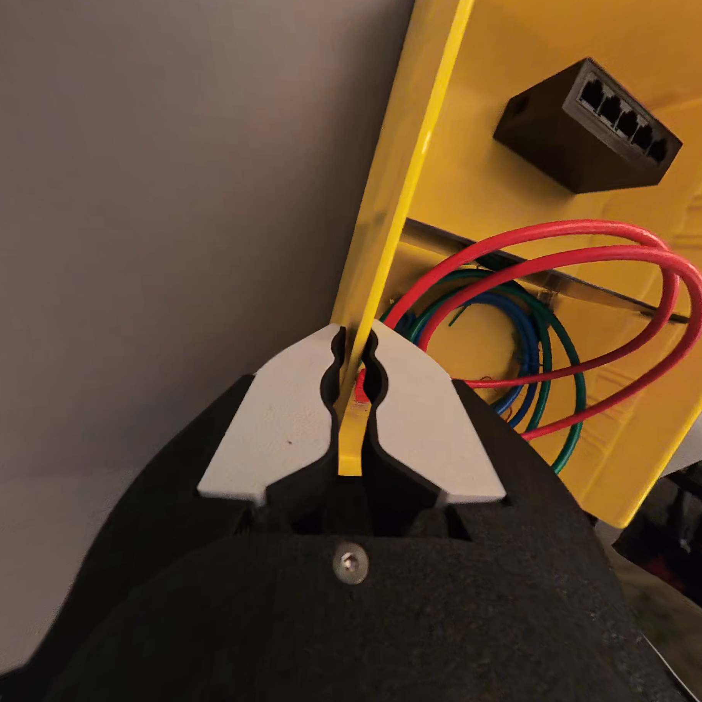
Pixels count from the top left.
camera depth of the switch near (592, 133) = 15 cm
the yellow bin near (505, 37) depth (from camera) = 17 cm
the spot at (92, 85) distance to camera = 14 cm
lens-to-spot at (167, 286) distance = 18 cm
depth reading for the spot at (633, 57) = 17 cm
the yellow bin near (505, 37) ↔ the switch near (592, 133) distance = 8 cm
